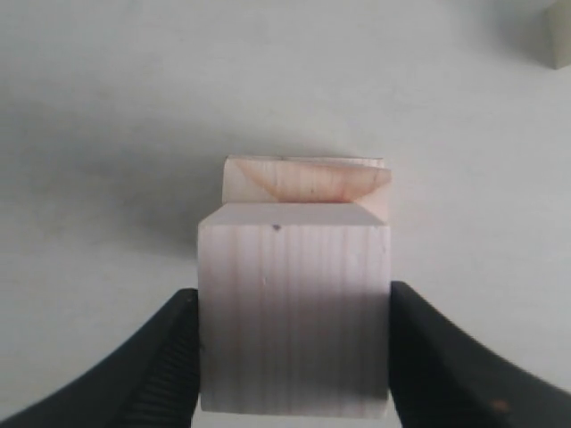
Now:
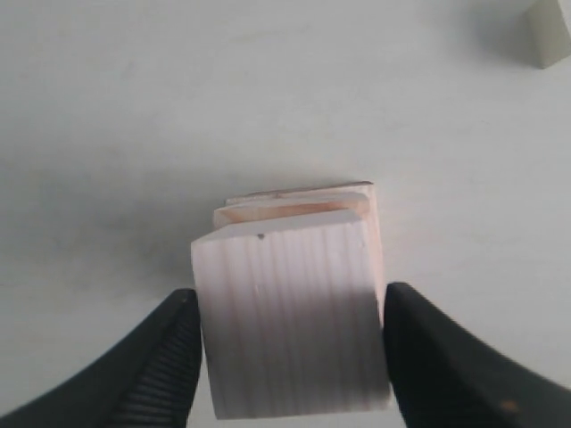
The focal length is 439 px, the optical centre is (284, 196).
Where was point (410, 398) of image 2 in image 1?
on the gripper
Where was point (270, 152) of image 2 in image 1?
[272, 115]
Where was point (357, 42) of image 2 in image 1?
[376, 15]
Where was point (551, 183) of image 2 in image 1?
[544, 184]
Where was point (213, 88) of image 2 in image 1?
[221, 40]
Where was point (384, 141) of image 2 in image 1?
[388, 120]
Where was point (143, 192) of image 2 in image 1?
[132, 139]
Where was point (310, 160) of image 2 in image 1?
[311, 129]
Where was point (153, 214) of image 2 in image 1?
[140, 164]
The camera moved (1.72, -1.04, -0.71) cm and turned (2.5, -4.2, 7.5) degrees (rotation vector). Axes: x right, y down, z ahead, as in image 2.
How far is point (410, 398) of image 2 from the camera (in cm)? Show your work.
Match in image 1: it moves with the camera, so can't triangulate
Depth ≈ 10.9 cm
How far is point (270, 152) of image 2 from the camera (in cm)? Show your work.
Match in image 1: (272, 115)
Lens distortion: small
Corrected for the turn = (272, 115) rotated by (-2.5, 4.2, -7.5) degrees = (295, 135)
Disparity in x = 295 − 270 = 25 px
Pixels from centre = 295 − 284 = 11 px
Depth = (focal length × move right − pixels from centre × move ahead) ÷ disparity = (439 × 1.72 − 11 × (-0.71)) ÷ 25 = (755.08 − (-7.81)) ÷ 25 = 762.89 ÷ 25 = 30.5 cm
